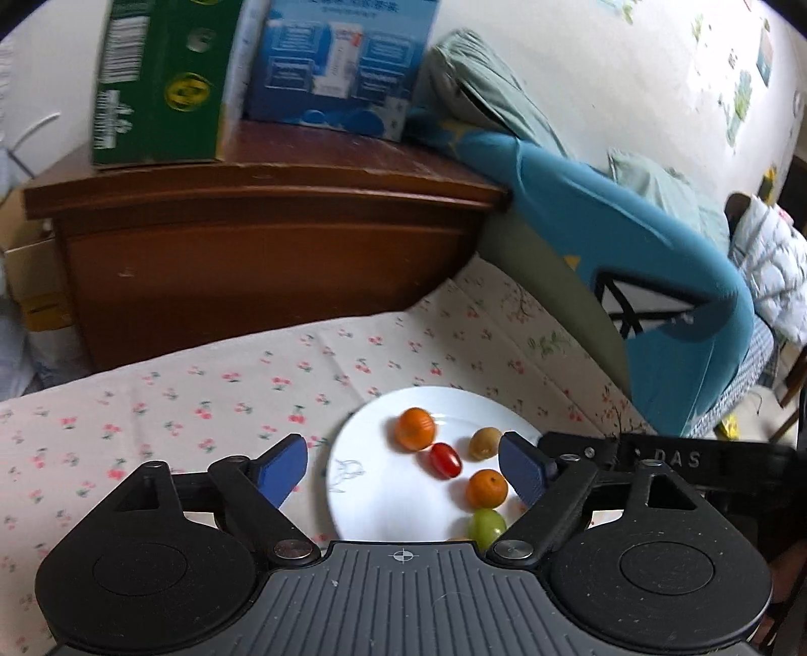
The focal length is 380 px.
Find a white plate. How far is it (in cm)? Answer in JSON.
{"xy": [385, 493], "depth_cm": 25.8}
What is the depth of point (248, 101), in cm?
43.9
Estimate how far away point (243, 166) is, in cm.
25.3
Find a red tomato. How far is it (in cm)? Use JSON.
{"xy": [444, 458], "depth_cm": 27.9}
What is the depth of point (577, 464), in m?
0.09
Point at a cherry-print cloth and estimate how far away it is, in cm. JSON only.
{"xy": [191, 408], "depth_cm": 26.4}
